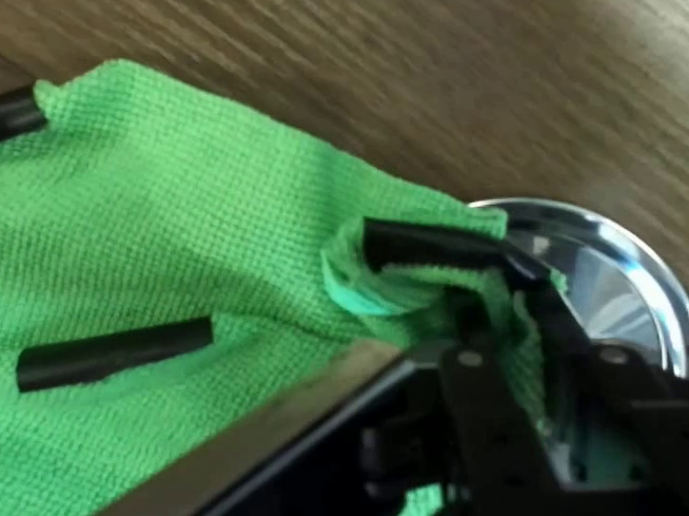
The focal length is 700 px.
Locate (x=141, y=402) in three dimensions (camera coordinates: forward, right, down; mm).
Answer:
(169, -48, 34)

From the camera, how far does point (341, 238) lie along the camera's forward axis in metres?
0.157

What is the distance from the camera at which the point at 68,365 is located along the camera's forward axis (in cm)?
16.3

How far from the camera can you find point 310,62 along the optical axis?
0.160m

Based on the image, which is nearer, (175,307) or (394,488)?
(394,488)

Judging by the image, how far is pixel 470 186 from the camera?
0.541 feet

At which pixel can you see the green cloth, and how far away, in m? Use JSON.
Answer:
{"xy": [134, 234], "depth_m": 0.163}

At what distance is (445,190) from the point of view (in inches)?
6.52

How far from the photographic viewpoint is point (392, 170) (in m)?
0.166

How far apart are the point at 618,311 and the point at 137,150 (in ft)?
0.393

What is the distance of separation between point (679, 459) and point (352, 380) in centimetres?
5.1

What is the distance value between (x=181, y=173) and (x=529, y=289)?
83 millimetres

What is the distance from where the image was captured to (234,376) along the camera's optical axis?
0.549ft

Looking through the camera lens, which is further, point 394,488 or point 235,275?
point 235,275

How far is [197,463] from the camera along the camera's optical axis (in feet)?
0.317

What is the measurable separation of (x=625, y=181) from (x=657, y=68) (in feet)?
0.085

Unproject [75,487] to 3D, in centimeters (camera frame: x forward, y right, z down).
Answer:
(16.8, -6.2, 5.4)
